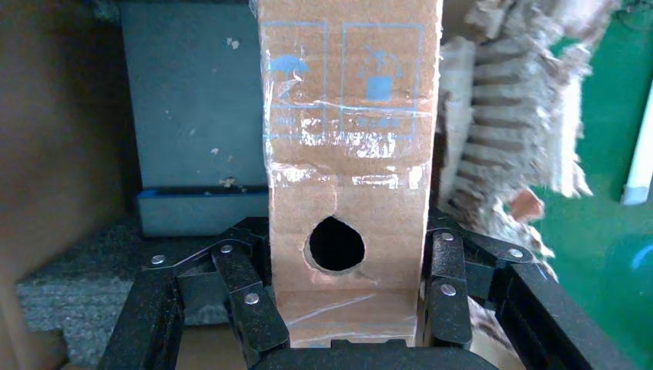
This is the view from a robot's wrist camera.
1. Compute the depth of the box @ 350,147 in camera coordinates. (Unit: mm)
103 mm
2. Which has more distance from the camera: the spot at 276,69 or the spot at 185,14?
the spot at 185,14
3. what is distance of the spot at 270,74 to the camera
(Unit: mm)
97 mm
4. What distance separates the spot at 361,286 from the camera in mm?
114 mm
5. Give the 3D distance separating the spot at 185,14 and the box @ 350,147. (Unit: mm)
229 mm
